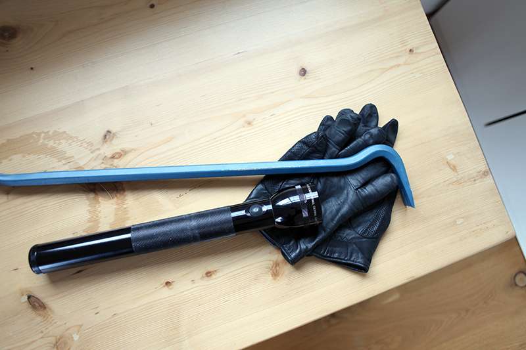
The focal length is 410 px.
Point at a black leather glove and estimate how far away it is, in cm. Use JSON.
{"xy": [339, 192], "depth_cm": 54.9}
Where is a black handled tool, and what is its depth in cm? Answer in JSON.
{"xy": [181, 230], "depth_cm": 50.7}
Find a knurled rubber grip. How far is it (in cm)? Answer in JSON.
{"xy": [182, 230], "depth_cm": 50.7}
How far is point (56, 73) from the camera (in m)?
0.564
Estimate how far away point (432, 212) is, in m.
0.558
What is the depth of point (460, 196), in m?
0.564
